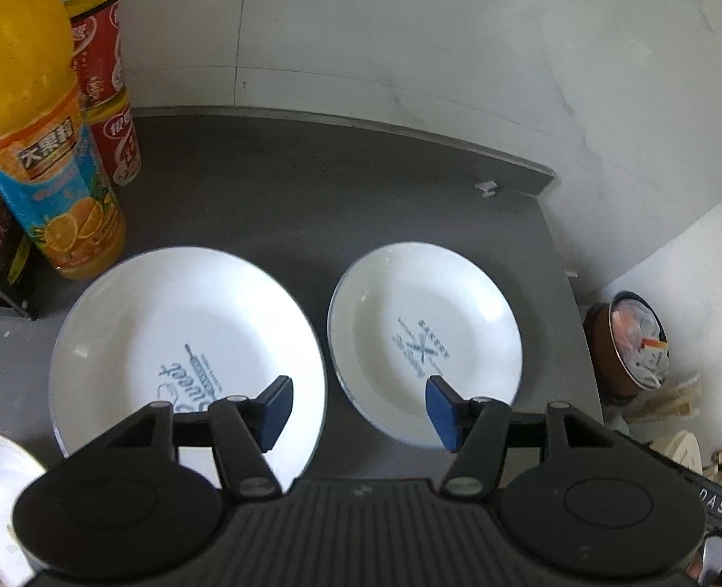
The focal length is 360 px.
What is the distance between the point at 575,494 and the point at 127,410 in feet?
0.91

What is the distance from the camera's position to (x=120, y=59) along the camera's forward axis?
20.5 cm

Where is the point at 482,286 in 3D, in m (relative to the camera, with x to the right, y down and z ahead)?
(0.115, -0.007, 0.326)

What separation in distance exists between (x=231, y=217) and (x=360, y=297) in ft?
0.48

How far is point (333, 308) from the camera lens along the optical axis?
0.27m

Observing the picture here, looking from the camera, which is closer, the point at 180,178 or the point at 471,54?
the point at 471,54

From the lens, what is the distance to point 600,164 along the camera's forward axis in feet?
1.41

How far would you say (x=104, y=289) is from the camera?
0.22 m

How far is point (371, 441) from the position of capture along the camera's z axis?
26.5 cm

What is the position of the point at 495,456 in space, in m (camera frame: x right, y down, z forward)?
(0.030, 0.036, 0.069)

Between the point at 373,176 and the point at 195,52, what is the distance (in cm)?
23.8

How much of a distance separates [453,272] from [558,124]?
25.6 cm

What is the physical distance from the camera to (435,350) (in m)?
0.31

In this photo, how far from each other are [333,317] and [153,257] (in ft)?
0.49

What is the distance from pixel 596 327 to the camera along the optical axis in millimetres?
643

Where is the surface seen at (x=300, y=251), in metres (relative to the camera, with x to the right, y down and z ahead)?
(-0.055, -0.039, 0.322)

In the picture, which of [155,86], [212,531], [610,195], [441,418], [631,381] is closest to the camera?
[212,531]

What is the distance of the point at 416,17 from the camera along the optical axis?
246 mm

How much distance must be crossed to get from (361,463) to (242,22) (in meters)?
0.39

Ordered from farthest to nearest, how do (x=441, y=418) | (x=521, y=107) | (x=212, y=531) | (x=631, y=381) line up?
1. (x=631, y=381)
2. (x=521, y=107)
3. (x=441, y=418)
4. (x=212, y=531)

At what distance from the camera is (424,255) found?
322 mm

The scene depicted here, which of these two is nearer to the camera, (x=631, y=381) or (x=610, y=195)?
(x=610, y=195)

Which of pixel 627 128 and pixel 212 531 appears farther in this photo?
pixel 627 128
